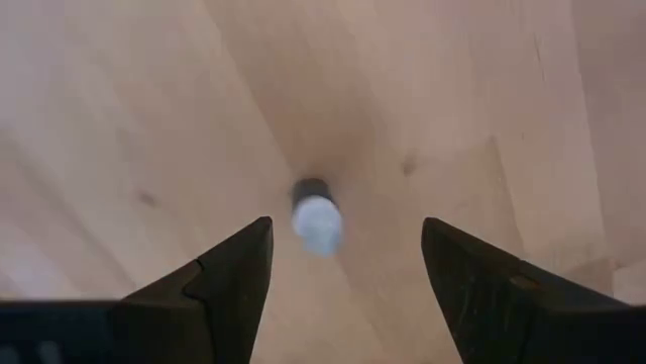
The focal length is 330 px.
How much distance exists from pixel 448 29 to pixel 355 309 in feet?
0.48

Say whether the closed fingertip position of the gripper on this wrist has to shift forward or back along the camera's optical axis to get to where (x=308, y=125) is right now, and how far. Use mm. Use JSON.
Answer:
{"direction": "forward", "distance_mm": 35}

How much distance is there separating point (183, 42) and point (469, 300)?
0.13 m

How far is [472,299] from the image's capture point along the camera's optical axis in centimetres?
7.8

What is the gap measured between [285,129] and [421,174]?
68 mm

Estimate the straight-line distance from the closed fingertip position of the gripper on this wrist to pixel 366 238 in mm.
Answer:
59

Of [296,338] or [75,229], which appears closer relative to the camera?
[75,229]

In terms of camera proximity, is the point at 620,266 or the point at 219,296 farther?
the point at 620,266

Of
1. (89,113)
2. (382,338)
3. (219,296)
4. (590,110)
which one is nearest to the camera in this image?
(219,296)

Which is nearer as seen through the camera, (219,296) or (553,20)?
(219,296)

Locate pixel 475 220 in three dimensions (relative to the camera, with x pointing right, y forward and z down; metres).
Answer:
(0.080, 0.170, 0.020)

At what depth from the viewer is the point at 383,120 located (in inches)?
5.81

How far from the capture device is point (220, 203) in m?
0.15

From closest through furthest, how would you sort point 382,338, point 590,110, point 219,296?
point 219,296, point 590,110, point 382,338

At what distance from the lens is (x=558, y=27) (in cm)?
14.4

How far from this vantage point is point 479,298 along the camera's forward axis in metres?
0.07

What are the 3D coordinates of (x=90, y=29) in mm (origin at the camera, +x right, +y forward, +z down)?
(-89, 123, -58)

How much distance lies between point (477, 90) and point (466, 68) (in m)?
0.01

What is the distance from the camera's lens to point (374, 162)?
0.15 m

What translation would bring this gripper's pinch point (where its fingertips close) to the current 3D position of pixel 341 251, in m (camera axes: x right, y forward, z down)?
(-0.001, 0.057, 0.016)

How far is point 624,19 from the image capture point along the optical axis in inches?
5.74

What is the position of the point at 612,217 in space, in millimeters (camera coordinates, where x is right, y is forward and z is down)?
(161, 180, 19)

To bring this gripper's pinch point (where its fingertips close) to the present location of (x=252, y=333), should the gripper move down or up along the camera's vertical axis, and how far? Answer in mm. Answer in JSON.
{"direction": "down", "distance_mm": 19}

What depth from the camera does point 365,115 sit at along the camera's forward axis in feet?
0.48

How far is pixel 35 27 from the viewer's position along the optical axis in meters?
0.12

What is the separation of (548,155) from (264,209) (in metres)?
0.14

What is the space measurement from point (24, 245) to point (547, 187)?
25.4 cm
